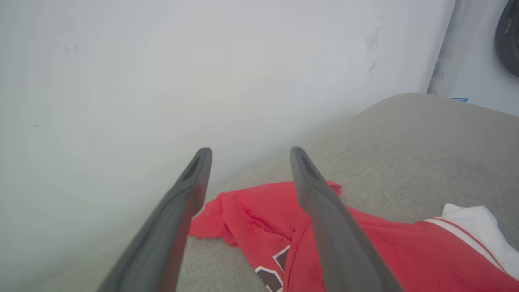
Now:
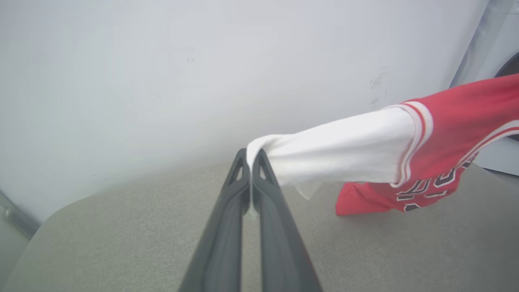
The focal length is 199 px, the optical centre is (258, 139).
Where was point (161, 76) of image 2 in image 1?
[60, 81]
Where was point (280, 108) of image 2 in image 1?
[273, 103]
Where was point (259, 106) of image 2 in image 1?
[242, 106]
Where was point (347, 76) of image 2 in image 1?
[359, 43]
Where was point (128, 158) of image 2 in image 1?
[50, 221]
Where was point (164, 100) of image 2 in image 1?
[79, 122]
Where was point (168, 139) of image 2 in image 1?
[107, 181]
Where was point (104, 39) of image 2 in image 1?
out of view
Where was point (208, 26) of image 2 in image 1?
out of view
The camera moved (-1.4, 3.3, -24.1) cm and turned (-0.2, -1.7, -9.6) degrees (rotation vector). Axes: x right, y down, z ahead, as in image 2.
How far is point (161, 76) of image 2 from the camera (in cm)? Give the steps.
Match in image 1: (60, 81)
Lens distortion: too large to triangulate
Depth ≈ 55.0 cm
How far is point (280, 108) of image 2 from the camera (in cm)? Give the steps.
Match in image 1: (273, 103)
Lens distortion: small
Corrected for the turn = (273, 103) rotated by (0.2, 1.7, 9.6) degrees = (285, 106)
Shift in x = 285 - 280 = 5 px, too small to triangulate
Depth ≈ 73.0 cm
